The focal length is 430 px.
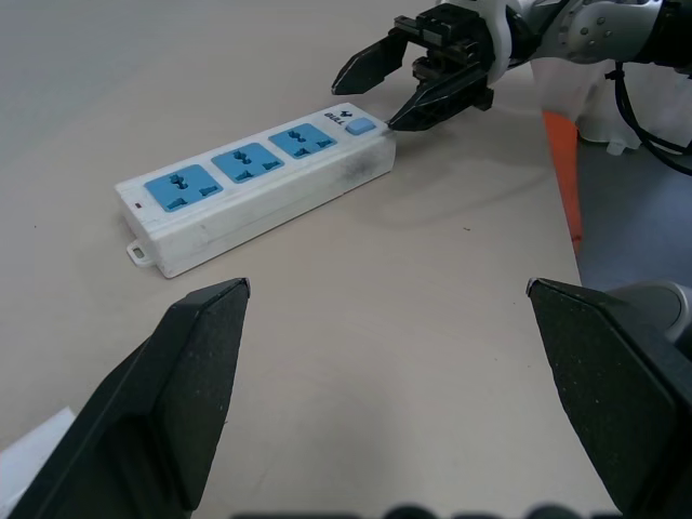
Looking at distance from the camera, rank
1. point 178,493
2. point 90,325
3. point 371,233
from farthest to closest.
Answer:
point 371,233, point 90,325, point 178,493

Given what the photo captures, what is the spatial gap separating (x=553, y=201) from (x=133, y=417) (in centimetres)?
30.5

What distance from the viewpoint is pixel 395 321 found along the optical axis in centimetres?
22.2

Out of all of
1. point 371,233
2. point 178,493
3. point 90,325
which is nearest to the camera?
point 178,493

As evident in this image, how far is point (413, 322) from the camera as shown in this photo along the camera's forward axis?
0.222 meters

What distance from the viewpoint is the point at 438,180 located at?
310mm

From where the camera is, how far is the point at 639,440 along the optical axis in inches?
2.55

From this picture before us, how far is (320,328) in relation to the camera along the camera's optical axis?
8.54 inches

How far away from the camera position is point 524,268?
0.834 ft

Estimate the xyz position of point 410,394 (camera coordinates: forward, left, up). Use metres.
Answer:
(0.194, -0.029, -0.061)

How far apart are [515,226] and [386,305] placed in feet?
0.368

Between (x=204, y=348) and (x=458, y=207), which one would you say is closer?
(x=204, y=348)

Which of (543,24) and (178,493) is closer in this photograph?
(178,493)

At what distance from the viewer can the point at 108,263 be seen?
241mm

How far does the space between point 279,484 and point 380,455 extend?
0.042m

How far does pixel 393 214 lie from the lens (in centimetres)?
28.2

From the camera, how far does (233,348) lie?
9.1cm

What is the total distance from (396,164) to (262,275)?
0.142 meters

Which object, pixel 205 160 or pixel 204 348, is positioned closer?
pixel 204 348

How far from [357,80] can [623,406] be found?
0.302 meters

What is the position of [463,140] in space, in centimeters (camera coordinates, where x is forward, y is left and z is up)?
(34.9, -9.6, 10.0)

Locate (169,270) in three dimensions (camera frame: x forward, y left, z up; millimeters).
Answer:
(231, 96, -5)

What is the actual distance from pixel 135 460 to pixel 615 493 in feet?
0.254
